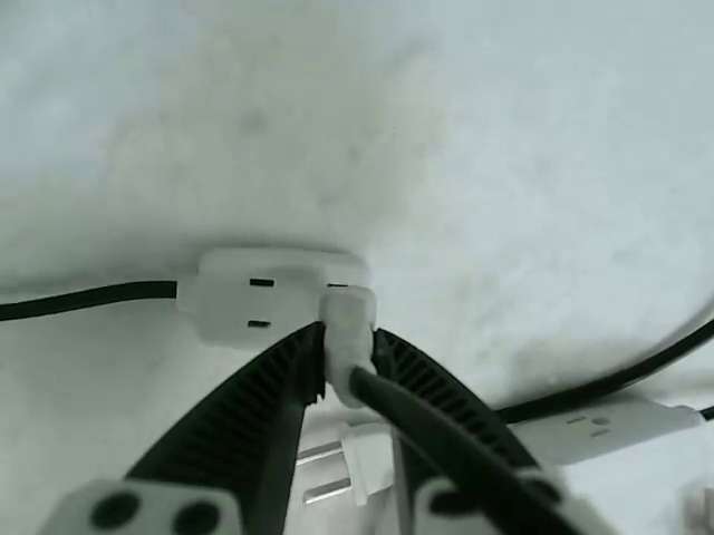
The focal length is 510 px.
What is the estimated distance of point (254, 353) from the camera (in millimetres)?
166

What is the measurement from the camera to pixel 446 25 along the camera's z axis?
16.8 centimetres

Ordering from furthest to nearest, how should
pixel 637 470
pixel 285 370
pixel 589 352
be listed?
1. pixel 589 352
2. pixel 637 470
3. pixel 285 370

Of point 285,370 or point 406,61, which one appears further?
point 406,61

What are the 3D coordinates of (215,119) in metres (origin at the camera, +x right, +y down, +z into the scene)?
(-0.043, -0.044, 0.161)

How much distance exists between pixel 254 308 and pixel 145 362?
4.0 cm

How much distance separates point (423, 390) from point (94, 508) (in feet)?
0.201

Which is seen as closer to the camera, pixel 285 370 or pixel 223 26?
pixel 285 370

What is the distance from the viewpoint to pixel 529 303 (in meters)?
0.175

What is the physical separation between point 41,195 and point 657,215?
198 mm

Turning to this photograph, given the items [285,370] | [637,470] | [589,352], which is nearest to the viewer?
[285,370]

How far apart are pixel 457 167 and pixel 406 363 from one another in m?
0.082

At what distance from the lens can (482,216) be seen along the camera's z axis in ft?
0.563

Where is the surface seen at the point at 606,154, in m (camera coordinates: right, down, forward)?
(0.085, -0.035, 0.169)

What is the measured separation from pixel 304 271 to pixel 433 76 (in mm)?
78

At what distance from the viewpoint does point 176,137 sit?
0.160 metres

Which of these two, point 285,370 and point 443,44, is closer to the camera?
point 285,370

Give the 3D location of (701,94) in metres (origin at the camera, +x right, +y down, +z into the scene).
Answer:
(0.117, -0.055, 0.169)

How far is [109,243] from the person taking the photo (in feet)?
0.520

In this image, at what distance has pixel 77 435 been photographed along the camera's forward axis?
6.29 inches

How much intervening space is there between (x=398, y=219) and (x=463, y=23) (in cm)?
6.8

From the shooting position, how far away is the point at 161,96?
0.159 metres

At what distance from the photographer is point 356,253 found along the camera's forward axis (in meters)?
0.169
